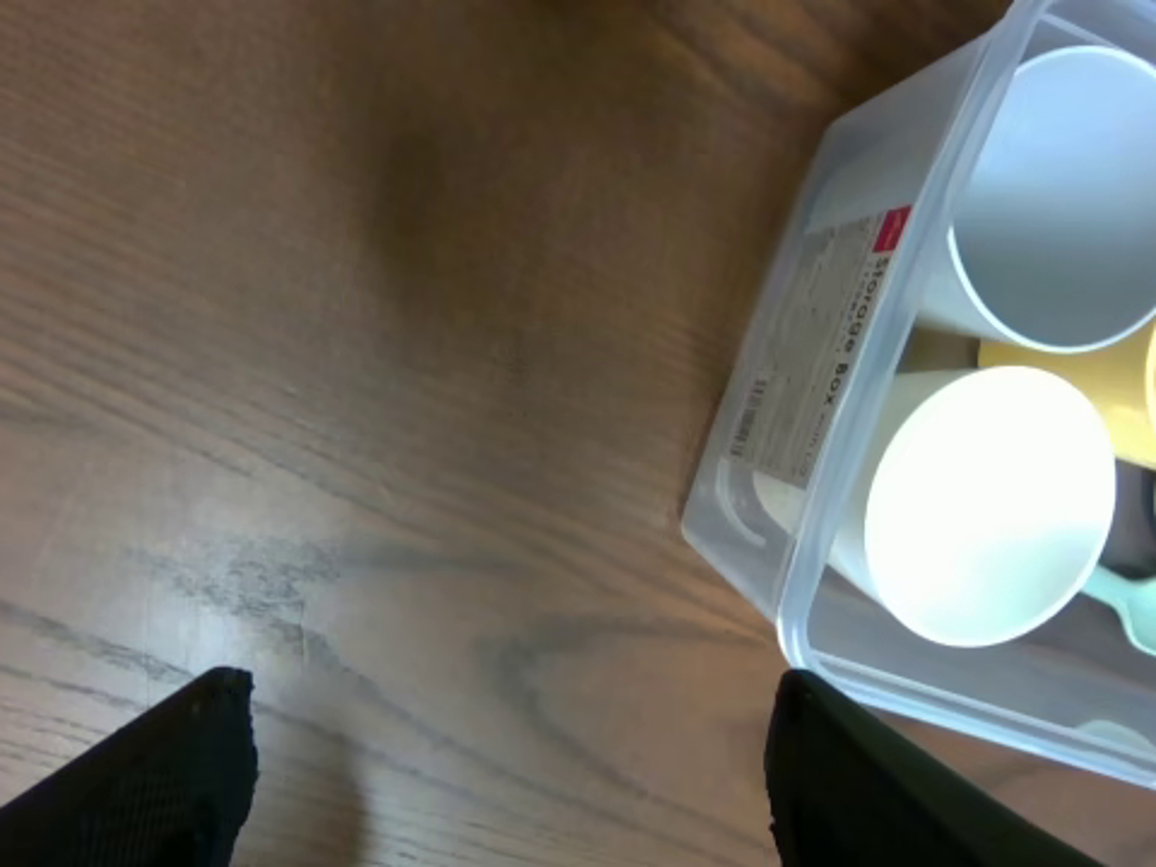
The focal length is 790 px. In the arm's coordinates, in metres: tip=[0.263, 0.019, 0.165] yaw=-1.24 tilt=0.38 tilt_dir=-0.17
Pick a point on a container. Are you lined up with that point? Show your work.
Container: at (1116, 699)
Spot straight below the gripper: (397, 474)
Offset right in the image ≈ 0.301 m
Offset up in the image ≈ -0.103 m
Image right, in the arm's axes = (cos(yaw), sin(yaw)) = (cos(-1.24), sin(-1.24)) = (0.325, -0.946)
Image up, in the arm's axes = (-sin(yaw), cos(yaw)) = (0.946, 0.325)
Move = offset right × image right + offset up × image up = 0.301 × (0.325, -0.946) + (-0.103) × (0.946, 0.325) = (0.000, -0.318) m
Goal = tip + move = (0.263, 0.019) + (0.000, -0.318) = (0.263, -0.299) m
Length of the move = √(0.000² + (-0.318)²) = 0.318 m
Lined up (within 0.02 m)? 0.318 ≥ 0.02, so no
